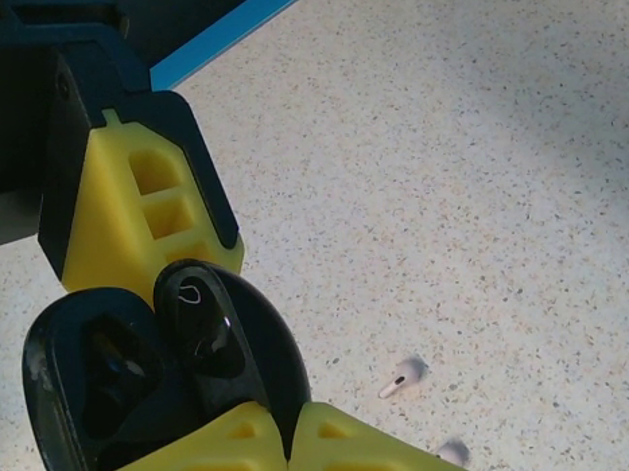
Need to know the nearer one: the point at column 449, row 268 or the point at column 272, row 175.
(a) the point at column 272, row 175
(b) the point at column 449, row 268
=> (b)
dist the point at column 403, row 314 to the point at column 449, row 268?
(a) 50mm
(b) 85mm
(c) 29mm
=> (a)
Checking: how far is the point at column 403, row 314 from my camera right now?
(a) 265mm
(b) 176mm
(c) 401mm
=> (c)
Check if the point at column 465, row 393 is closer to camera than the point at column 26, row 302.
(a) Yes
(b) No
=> (a)
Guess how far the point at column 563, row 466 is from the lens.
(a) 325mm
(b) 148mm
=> (a)
